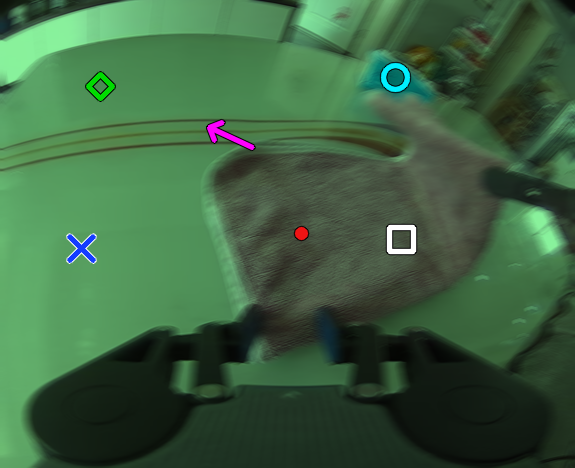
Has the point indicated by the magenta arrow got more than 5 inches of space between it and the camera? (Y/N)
Y.
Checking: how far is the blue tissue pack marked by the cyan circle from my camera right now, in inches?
15.0
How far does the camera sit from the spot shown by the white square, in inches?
7.7
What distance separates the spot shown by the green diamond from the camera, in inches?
9.3
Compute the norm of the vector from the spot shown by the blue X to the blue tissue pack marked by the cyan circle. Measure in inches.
20.0
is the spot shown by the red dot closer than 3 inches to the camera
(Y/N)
N.
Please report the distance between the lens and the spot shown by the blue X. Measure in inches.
6.0
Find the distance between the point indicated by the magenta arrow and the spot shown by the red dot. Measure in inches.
6.1
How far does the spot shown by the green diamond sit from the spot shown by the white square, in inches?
15.6
